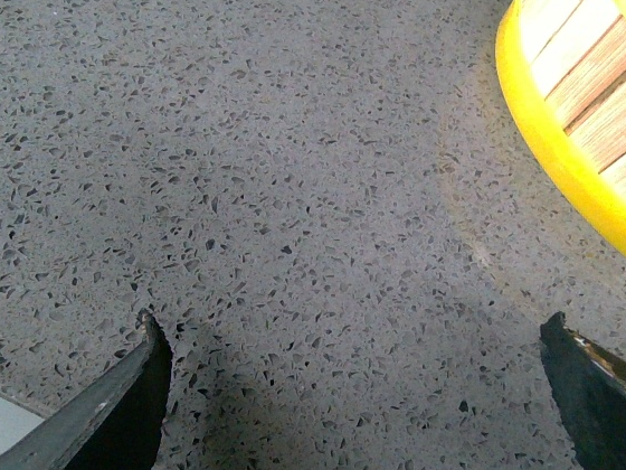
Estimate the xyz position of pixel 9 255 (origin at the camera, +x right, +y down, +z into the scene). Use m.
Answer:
(-0.080, 0.005, 0.116)

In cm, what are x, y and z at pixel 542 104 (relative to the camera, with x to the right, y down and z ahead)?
(8.9, -5.0, 17.3)

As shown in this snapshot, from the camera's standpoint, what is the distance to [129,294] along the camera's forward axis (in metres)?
0.117

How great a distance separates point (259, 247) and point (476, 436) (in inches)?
3.13

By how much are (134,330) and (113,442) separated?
4.2 cm

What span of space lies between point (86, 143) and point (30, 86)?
3.0 centimetres

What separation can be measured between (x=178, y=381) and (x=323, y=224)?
0.207ft

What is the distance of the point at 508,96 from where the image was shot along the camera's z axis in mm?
191

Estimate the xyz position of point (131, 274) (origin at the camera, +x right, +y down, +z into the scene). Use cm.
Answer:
(-4.9, 1.1, 12.0)

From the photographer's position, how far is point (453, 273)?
0.473 ft

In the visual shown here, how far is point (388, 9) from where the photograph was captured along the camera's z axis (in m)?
0.206

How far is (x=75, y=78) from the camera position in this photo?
14.9 centimetres

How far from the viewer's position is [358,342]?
12.4 cm

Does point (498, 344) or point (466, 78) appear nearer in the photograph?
point (498, 344)

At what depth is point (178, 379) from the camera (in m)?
0.110

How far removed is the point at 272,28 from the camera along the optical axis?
0.183 meters

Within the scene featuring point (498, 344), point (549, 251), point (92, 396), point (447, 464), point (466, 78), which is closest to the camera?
point (92, 396)

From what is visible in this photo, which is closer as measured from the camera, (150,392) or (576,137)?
(150,392)

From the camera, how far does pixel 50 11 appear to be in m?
0.162

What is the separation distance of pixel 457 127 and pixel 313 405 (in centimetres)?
12.3

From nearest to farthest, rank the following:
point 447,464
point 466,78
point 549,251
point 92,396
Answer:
point 92,396 < point 447,464 < point 549,251 < point 466,78
